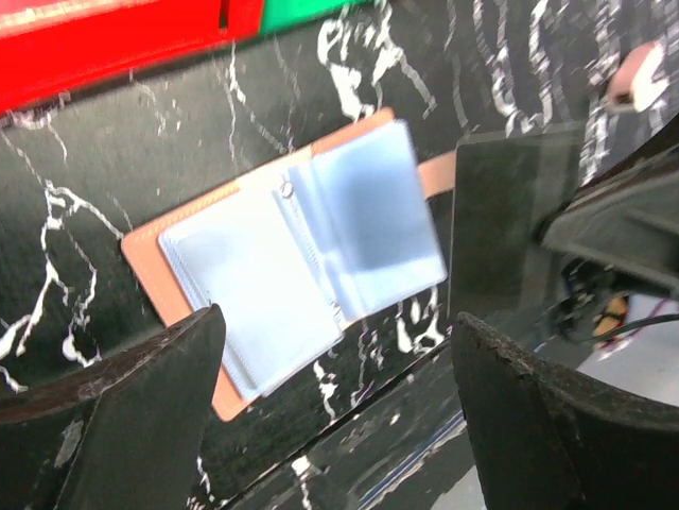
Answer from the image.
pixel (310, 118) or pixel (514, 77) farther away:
pixel (514, 77)
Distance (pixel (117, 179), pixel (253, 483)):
17 cm
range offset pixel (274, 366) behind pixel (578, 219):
4 cm
